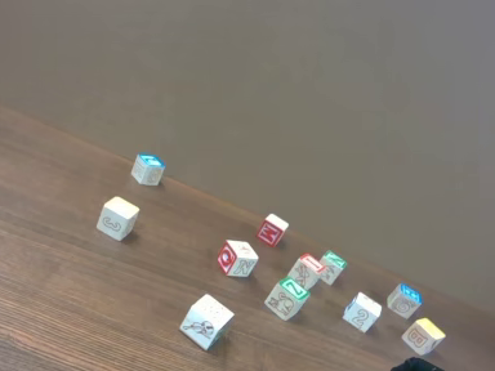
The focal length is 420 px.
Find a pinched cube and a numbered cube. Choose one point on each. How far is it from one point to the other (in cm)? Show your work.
Pinched cube: pixel (239, 256), depth ≈ 45.1 cm
Numbered cube: pixel (206, 321), depth ≈ 34.4 cm
Offset across the image ≈ 5.9 cm
Depth offset = 45.1 - 34.4 = 10.7 cm
Distance = √(offset across the image² + depth offset²) = √(5.9² + 10.7²) = 12.2 cm
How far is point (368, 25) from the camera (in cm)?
50.6
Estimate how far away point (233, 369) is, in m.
0.35
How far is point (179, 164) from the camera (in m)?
0.61
